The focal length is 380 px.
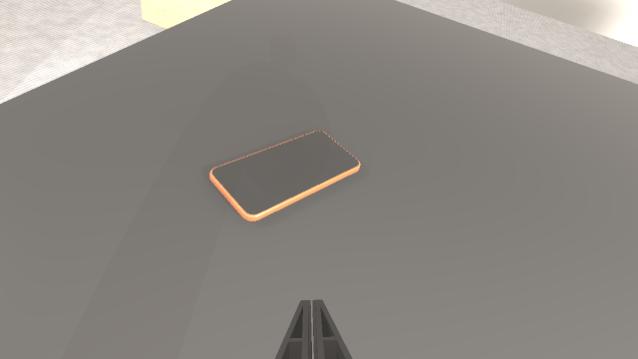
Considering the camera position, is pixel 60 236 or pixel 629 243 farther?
pixel 629 243

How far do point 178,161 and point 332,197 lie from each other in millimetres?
163

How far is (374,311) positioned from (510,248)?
0.183 meters

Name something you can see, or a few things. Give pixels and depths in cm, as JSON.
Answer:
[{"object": "phone", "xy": [282, 174], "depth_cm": 40.3}]

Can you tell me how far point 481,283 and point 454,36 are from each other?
66.7cm

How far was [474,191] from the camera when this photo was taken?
0.462 metres

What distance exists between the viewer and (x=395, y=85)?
2.049ft

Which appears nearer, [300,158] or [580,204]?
[300,158]

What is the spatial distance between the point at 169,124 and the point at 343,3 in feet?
1.932

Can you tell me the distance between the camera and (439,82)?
66.8 cm

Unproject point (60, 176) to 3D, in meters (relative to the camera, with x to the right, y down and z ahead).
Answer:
(-0.236, -0.003, 0.351)

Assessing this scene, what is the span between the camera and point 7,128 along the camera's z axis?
38.0 centimetres

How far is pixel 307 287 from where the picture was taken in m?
0.320

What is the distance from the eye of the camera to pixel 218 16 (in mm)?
676

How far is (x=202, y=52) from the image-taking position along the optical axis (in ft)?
1.875

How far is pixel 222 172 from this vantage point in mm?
386

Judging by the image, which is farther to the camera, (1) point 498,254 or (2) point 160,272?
(1) point 498,254

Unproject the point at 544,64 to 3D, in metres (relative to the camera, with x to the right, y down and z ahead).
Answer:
(0.500, -0.255, 0.851)
